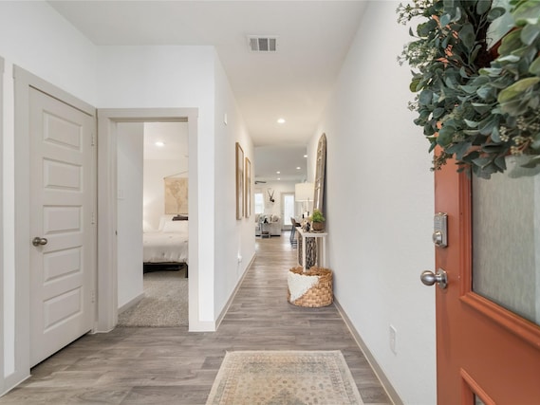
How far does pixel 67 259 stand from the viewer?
2.19m

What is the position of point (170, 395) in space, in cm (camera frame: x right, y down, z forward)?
(-60, 116, 159)

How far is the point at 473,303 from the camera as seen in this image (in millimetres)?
671

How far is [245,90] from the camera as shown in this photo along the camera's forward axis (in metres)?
3.37

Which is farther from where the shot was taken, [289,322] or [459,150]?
[289,322]

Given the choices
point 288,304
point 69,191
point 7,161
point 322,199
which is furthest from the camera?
point 322,199

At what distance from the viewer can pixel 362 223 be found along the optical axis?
6.77 feet

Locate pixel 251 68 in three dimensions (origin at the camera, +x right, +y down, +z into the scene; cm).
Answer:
(-19, -146, 284)

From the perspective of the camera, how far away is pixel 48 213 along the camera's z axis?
79.7 inches

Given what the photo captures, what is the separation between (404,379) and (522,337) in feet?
3.51

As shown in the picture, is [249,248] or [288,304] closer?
[288,304]

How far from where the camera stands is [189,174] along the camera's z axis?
2.46 metres

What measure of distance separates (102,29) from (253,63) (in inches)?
53.1

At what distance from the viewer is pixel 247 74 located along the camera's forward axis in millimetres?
2963

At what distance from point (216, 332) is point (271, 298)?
987mm

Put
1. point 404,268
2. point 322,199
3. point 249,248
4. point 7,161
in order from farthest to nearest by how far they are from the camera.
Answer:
point 249,248
point 322,199
point 7,161
point 404,268

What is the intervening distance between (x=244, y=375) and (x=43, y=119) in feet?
7.62

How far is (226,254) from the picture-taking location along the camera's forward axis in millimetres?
2948

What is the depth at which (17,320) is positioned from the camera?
175cm

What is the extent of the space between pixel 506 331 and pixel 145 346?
239 centimetres

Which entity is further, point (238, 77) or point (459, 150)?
point (238, 77)

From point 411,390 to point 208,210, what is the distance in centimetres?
193

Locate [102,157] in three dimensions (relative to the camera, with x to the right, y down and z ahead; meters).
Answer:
(-1.54, -0.41, 2.48)
